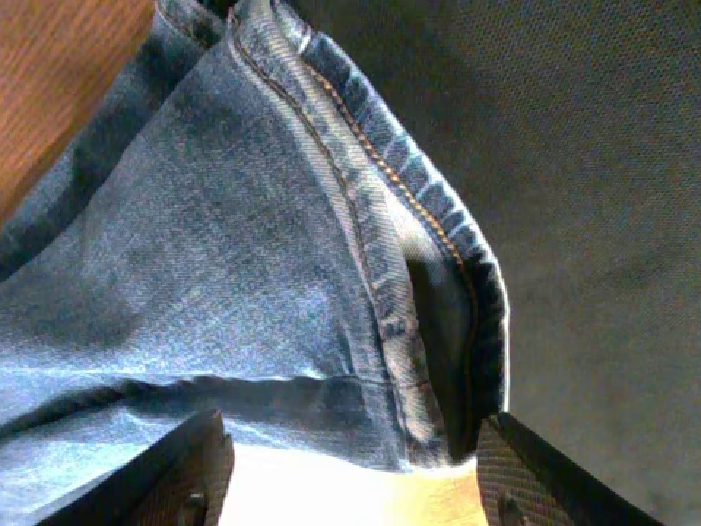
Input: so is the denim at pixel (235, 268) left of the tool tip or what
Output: Yes.
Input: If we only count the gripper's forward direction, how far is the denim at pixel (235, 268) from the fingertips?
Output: 5.1 cm.
